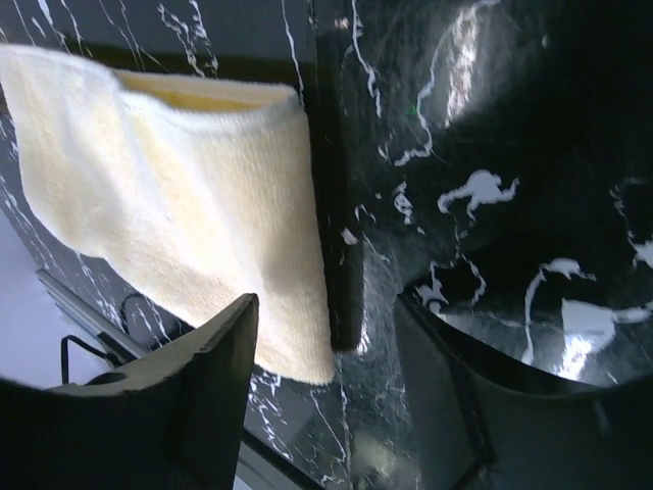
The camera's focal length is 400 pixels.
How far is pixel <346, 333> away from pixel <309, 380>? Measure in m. The estimated distance from pixel <309, 380> to pixel <346, 333> is 0.03 m.
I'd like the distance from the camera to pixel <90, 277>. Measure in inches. Measured from the camera, pixel <90, 277> is 17 in away.
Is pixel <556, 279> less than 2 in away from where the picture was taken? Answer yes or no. No.
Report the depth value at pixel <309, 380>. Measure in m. The range from the camera to pixel <309, 380> is 0.19 m.
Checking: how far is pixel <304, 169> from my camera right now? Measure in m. Seen from the camera, pixel <304, 169> lies at a depth of 0.13 m.
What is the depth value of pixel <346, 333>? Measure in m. Pixel <346, 333> appears at a camera distance of 0.19 m.
